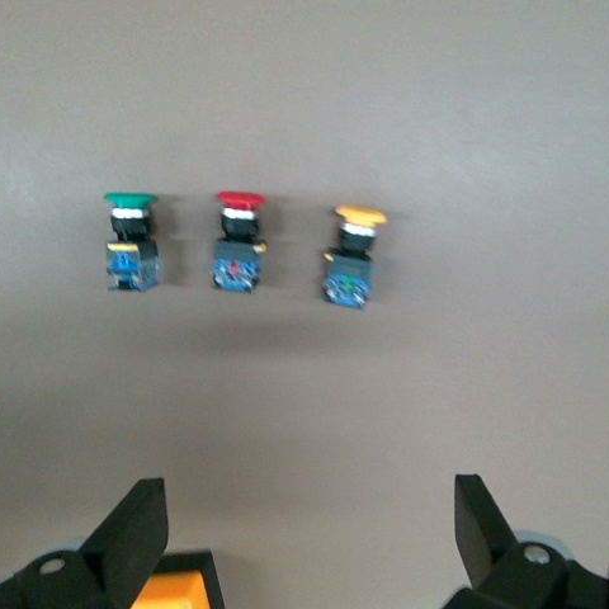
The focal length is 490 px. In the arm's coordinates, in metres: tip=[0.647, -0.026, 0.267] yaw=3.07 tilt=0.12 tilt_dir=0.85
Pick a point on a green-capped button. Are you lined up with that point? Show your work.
Green-capped button: pixel (128, 239)
Spot straight below the gripper: (350, 310)
Gap right in the image ≈ -0.175 m
Gap up in the image ≈ 0.065 m
Image right, in the arm's axes = (cos(yaw), sin(yaw)) = (cos(3.07), sin(3.07)) = (-0.997, 0.072)
Image up, in the arm's axes = (-sin(yaw), cos(yaw)) = (-0.072, -0.997)
Move = gap right · image right + gap up · image up = -0.175 · (-0.997, 0.072) + 0.065 · (-0.072, -0.997) = (0.170, -0.077) m
Goal = tip + move = (0.647, -0.026) + (0.170, -0.077) = (0.817, -0.103) m
Length of the move = √(0.170² + (-0.077)²) = 0.187 m
Lined up (within 0.02 m)? 0.187 ≥ 0.02, so no
